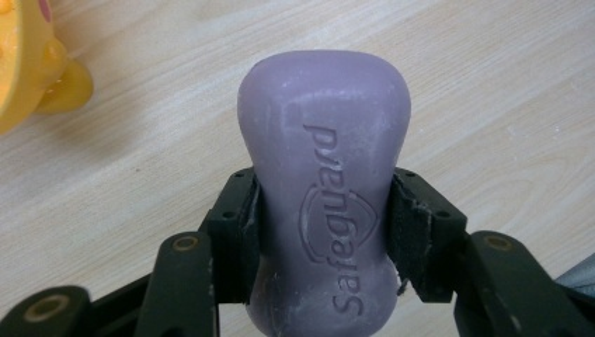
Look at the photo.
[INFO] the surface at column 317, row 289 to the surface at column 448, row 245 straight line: 1.3 inches
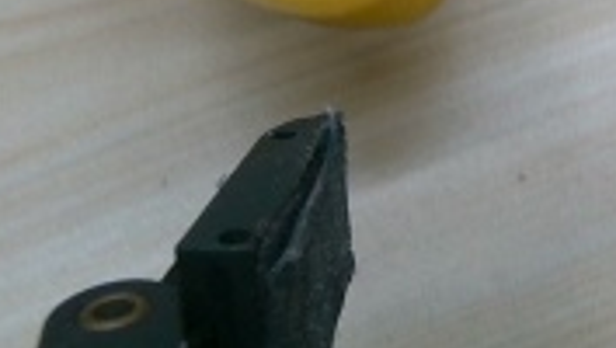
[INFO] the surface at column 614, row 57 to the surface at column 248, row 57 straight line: 3.3 inches
